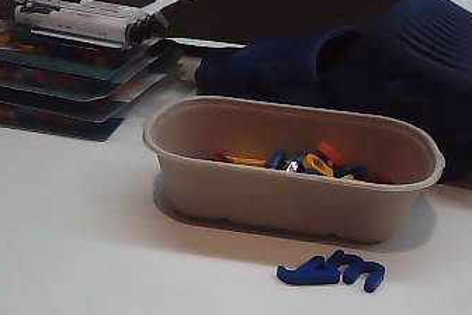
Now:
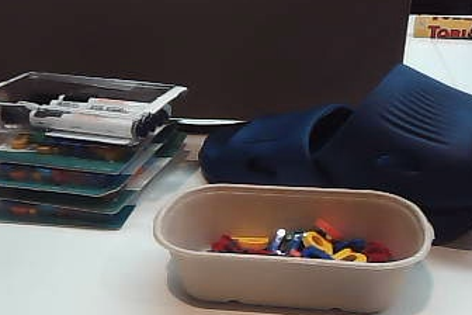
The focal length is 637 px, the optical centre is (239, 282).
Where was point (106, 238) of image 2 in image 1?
[90, 148]
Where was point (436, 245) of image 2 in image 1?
[443, 179]
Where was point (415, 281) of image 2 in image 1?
[417, 216]
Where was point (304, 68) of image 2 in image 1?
out of view
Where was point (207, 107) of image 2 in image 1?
[207, 27]
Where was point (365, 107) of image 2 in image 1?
[381, 25]
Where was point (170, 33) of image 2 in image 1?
out of view
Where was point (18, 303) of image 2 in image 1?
out of view
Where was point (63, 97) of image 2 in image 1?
out of view
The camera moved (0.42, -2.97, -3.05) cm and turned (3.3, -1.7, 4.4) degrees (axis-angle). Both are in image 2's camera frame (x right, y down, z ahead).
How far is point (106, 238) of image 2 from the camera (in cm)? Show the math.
Match in image 1: (90, 148)
Lens distortion: small
Corrected for the turn = (90, 148) rotated by (-3.3, 1.7, -4.4) degrees = (103, 197)
Disparity in y = 197 − 238 = -41 px
Pixels from centre = 197 − 282 = -85 px
Depth = (focal length × move down − pixels from centre × move ahead) ÷ disparity = (637 × (-2.97) − (-85) × (-3.05)) ÷ (-41) = (-1891.89 − 259.25) ÷ (-41) = -2151.14 ÷ (-41) = 52.5 cm
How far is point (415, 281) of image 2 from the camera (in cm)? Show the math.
Match in image 1: (417, 216)
Lens distortion: small
Corrected for the turn = (417, 216) rotated by (-3.3, 1.7, -4.4) degrees = (432, 238)
Disparity in y = 238 − 281 = -43 px
Pixels from centre = 238 − 282 = -44 px
Depth = (focal length × move down − pixels from centre × move ahead) ÷ disparity = (637 × (-2.97) − (-44) × (-3.05)) ÷ (-43) = (-1891.89 − 134.2) ÷ (-43) = -2026.09 ÷ (-43) = 47.1 cm
